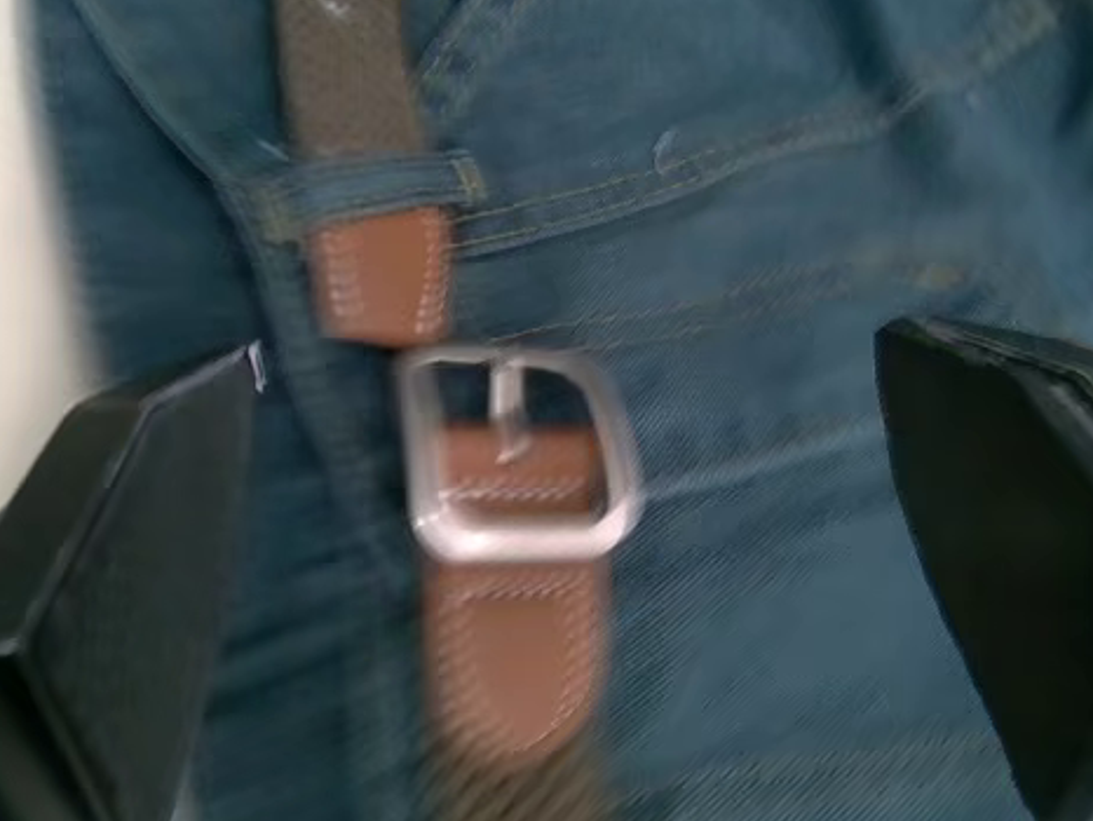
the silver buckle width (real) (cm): 3.8
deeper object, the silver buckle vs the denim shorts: denim shorts
